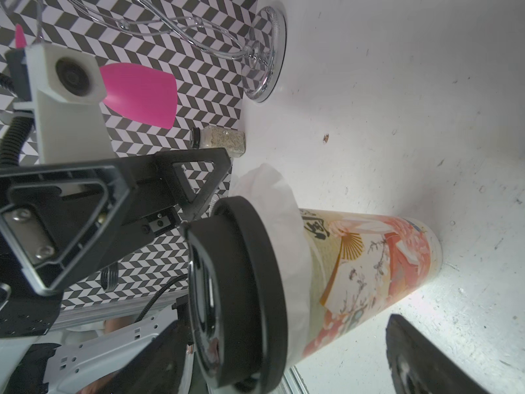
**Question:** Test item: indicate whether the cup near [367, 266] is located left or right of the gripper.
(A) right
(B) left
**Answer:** A

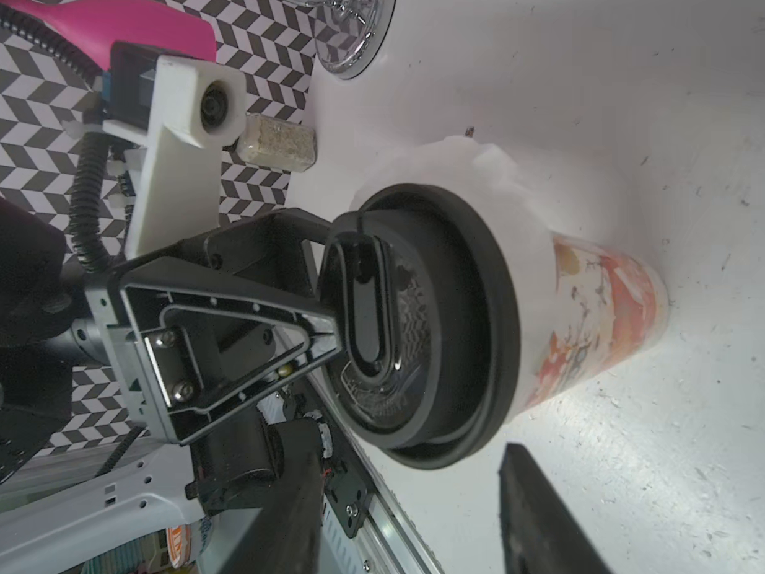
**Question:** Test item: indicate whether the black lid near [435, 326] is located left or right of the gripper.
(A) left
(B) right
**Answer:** B

